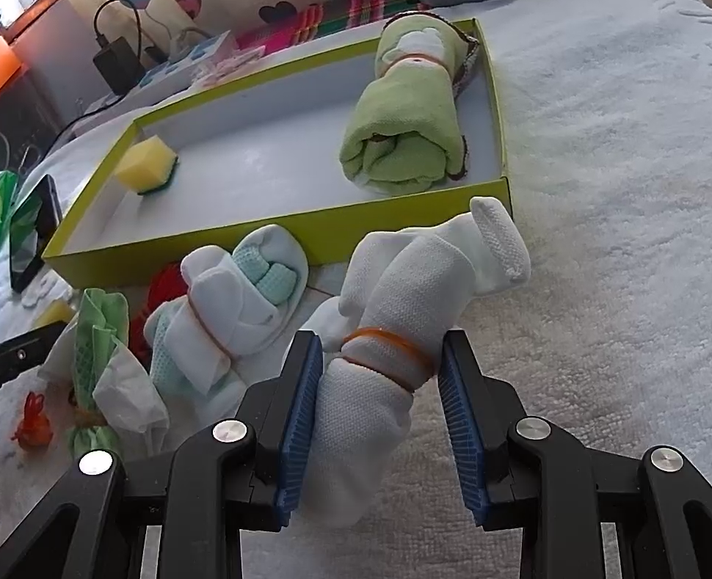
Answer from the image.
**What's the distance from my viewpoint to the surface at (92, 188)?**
From where the picture was taken, the surface at (92, 188) is about 282 mm away.

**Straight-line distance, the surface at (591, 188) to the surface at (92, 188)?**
In the real scene, the surface at (591, 188) and the surface at (92, 188) are separated by 314 mm, point to point.

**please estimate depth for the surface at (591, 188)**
Looking through the camera, the surface at (591, 188) is about 169 mm away.

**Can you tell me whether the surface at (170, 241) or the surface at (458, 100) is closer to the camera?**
Of the surface at (170, 241) and the surface at (458, 100), the one in front from the camera's view is the surface at (170, 241).

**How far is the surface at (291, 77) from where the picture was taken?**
The z-distance from the camera to the surface at (291, 77) is 274 mm.

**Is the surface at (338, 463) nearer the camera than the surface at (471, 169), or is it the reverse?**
Comparing how far the surface at (338, 463) and the surface at (471, 169) are from the camera, the nearer is the surface at (338, 463).

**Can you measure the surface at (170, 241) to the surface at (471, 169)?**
The direct distance between the surface at (170, 241) and the surface at (471, 169) works out to 142 mm.

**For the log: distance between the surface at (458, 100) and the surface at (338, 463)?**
As the crow flies, the surface at (458, 100) to the surface at (338, 463) is 207 mm.

